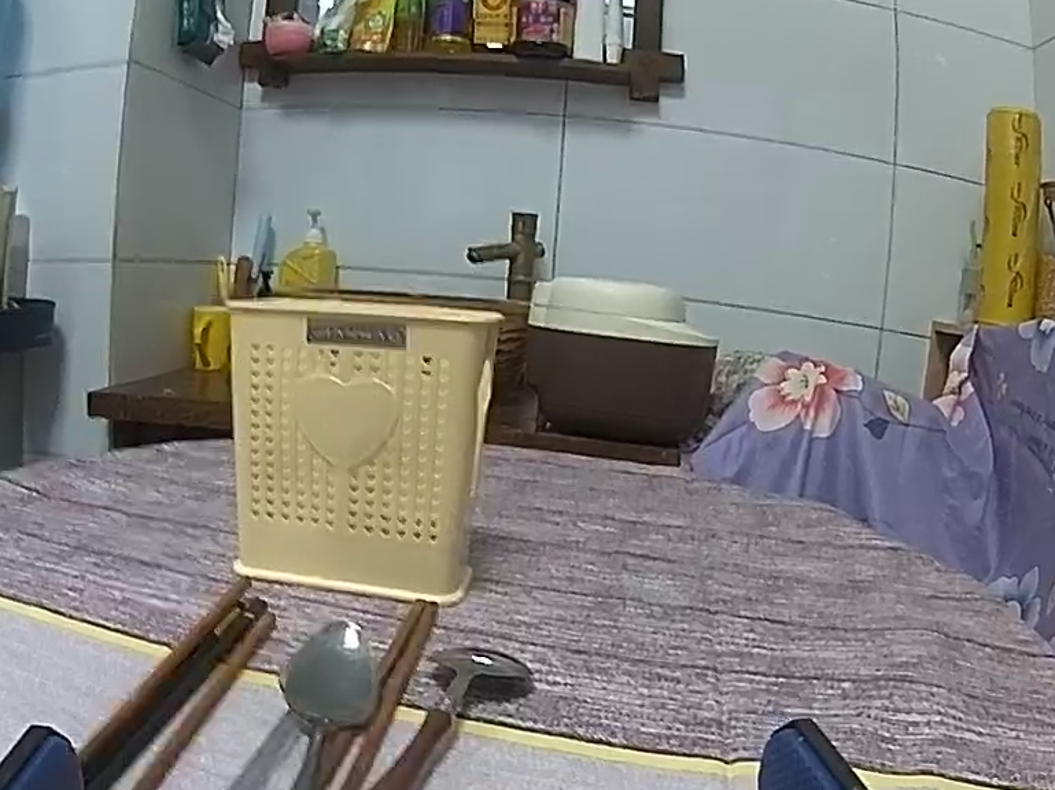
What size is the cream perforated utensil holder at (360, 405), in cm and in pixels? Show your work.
Real size ≈ 15.5 cm
Edge pixels: (341, 588), (365, 302)
Size in pixels = √((365 - 341)² + (588 - 302)²) = 287 px
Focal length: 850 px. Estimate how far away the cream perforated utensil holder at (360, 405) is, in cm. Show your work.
Depth = focal length · real size / size in pixels = 850 · 15.5 / 287 = 45.9 cm
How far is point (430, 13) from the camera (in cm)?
124.4
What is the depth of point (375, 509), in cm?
44.6
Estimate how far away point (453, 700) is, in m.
0.324
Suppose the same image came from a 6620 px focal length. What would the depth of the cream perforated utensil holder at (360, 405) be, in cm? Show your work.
Depth = focal length · real size / size in pixels = 6620 · 15.5 / 287 = 357.5 cm
